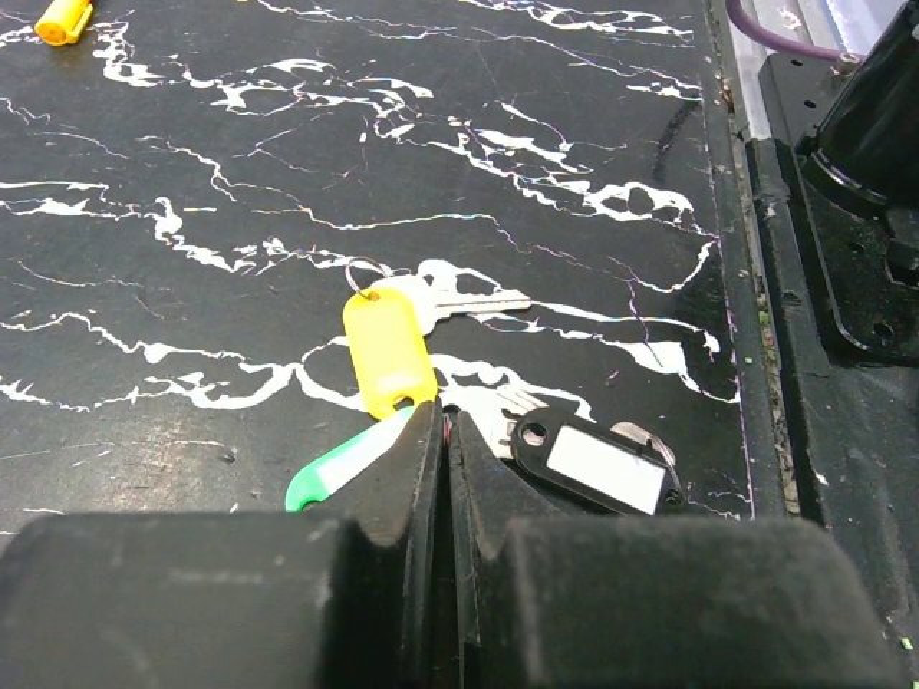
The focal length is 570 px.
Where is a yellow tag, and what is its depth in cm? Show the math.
Position in the image: (391, 358)
Edge pixels: (353, 361), (423, 340)
Size in the image = sqrt((423 - 353)^2 + (361 - 340)^2) = 73 px
Actual size ≈ 2.2 cm
Distance from the camera = focal length * actual size / size in the image = 570 * 2.2 / 73 = 17.2 cm
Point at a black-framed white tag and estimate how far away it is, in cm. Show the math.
Position in the image: (613, 472)
Edge pixels: (511, 433), (683, 496)
Size in the image = sqrt((683 - 511)^2 + (496 - 433)^2) = 183 px
Actual size ≈ 4.9 cm
Distance from the camera = focal length * actual size / size in the image = 570 * 4.9 / 183 = 15.3 cm
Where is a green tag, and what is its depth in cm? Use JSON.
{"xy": [342, 462], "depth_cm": 13.9}
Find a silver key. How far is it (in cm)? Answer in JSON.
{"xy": [435, 305], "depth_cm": 18.4}
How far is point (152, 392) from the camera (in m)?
0.16
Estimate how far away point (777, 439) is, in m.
0.17
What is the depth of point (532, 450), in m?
0.15
